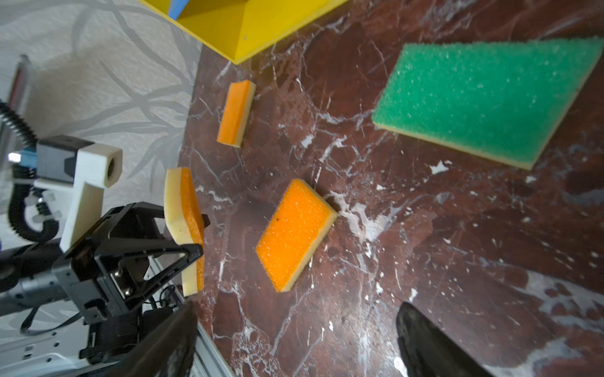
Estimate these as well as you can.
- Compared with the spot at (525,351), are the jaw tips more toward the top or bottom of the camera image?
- Top.
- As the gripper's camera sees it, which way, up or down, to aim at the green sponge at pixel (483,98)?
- Up.
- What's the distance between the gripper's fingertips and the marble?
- About 14.5 cm.
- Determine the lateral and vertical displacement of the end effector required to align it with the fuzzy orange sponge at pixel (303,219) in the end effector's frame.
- Right by 0.8 cm, down by 5.1 cm.
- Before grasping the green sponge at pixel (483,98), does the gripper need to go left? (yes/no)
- No.
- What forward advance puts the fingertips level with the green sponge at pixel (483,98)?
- About 9.6 cm.
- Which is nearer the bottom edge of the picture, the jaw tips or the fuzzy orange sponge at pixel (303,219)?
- The jaw tips.
